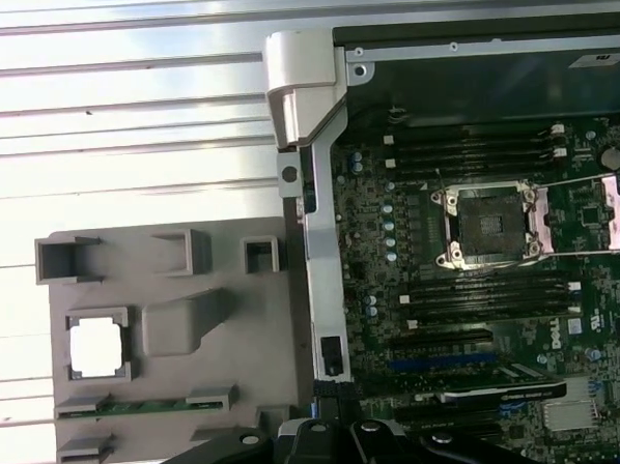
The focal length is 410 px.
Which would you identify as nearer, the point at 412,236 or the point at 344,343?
the point at 344,343

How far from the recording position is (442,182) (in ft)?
1.187

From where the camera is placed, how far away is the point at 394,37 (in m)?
0.214

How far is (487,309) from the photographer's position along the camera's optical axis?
13.96 inches

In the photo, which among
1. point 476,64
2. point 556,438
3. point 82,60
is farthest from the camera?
point 82,60

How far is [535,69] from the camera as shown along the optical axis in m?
0.251

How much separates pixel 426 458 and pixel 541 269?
308mm

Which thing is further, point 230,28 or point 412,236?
point 230,28

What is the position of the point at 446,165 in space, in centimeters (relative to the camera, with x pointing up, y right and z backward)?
(5.9, 12.1, -36.2)

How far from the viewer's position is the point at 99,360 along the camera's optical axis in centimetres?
34.6

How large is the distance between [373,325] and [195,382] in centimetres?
16.6

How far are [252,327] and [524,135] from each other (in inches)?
11.70

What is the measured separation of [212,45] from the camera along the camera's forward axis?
0.387 m

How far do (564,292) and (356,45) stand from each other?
285 millimetres

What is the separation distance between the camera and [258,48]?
0.387 metres

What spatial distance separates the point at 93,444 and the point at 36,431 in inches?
2.65

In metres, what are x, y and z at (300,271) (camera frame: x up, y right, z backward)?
(-0.035, -0.009, -0.359)

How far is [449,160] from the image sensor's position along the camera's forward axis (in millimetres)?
363

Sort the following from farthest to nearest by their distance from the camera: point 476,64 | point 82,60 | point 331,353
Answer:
1. point 82,60
2. point 476,64
3. point 331,353

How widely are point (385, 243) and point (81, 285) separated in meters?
0.272

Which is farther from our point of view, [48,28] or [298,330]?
[48,28]

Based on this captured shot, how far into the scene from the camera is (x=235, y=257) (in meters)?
0.368

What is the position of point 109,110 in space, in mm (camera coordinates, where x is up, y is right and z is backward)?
(113, -186, -382)
